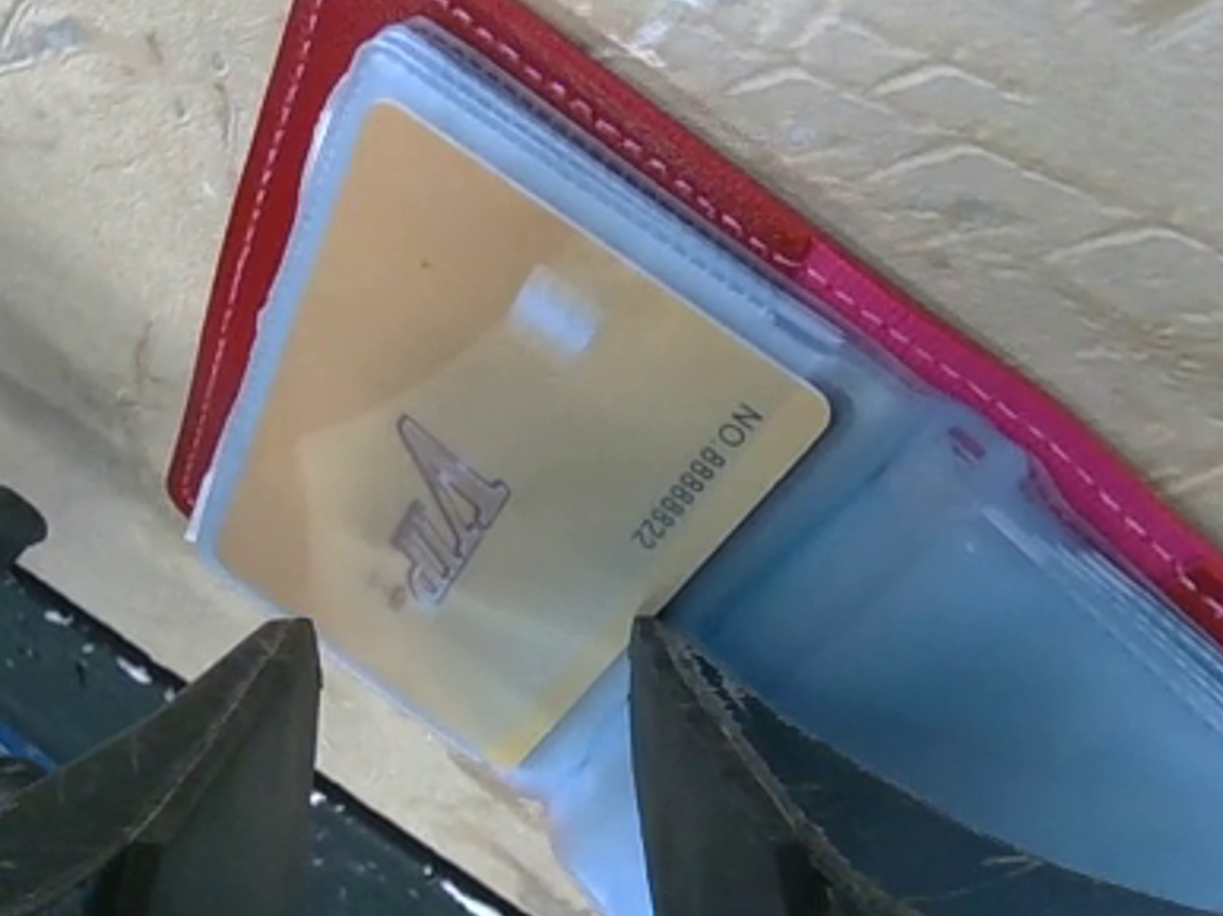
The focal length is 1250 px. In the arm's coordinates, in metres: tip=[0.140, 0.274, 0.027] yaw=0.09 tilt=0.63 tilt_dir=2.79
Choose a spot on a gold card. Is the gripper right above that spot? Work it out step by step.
Gold card: at (511, 438)
Spot straight below the gripper: (510, 603)
Error right in the picture ~ 0.000 m
Error up in the picture ~ 0.025 m
Picture right, in the arm's axes = (cos(yaw), sin(yaw)) = (cos(0.09), sin(0.09)) = (0.996, 0.090)
Picture up, in the arm's axes = (-sin(yaw), cos(yaw)) = (-0.090, 0.996)
Move = error right * picture right + error up * picture up = 0.000 * (0.996, 0.090) + 0.025 * (-0.090, 0.996) = (-0.002, 0.025) m
Goal = tip + move = (0.140, 0.274) + (-0.002, 0.025) = (0.138, 0.299) m
Distance to move = sqrt((-0.002)**2 + 0.025**2) = 0.025 m
Lined up (within 0.02 m)? 0.025 >= 0.02, so no
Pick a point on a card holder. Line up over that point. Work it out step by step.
Card holder: at (964, 597)
Spot straight below the gripper: (510, 603)
Error right in the picture ~ 0.051 m
Error up in the picture ~ 0.023 m
Picture right, in the arm's axes = (cos(yaw), sin(yaw)) = (cos(0.09), sin(0.09)) = (0.996, 0.090)
Picture up, in the arm's axes = (-sin(yaw), cos(yaw)) = (-0.090, 0.996)
Move = error right * picture right + error up * picture up = 0.051 * (0.996, 0.090) + 0.023 * (-0.090, 0.996) = (0.049, 0.027) m
Goal = tip + move = (0.140, 0.274) + (0.049, 0.027) = (0.189, 0.301) m
Distance to move = sqrt(0.049**2 + 0.027**2) = 0.056 m
Lined up before the move (within 0.02 m)? 0.056 >= 0.02, so no
